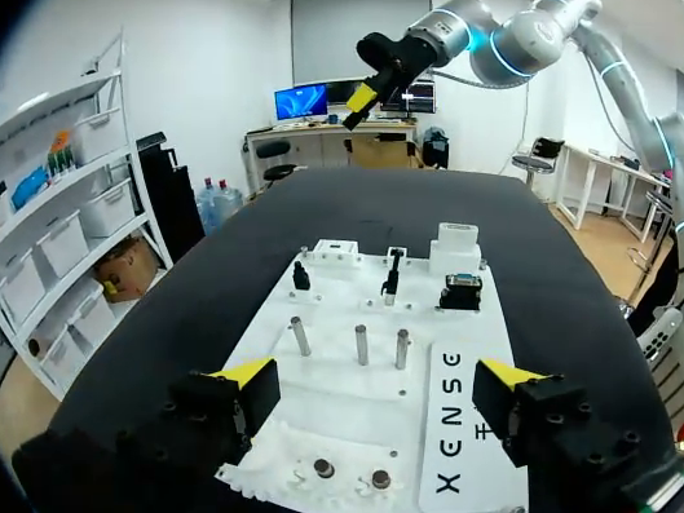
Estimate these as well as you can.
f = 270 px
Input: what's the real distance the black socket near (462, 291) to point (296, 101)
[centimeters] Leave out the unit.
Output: 306.5
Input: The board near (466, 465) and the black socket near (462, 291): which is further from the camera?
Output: black socket
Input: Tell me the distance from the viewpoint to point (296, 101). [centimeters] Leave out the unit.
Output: 266.0
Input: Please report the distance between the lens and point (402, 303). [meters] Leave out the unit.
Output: 0.272
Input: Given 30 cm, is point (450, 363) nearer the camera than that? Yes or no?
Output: Yes.
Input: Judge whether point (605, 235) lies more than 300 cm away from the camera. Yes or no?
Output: No.
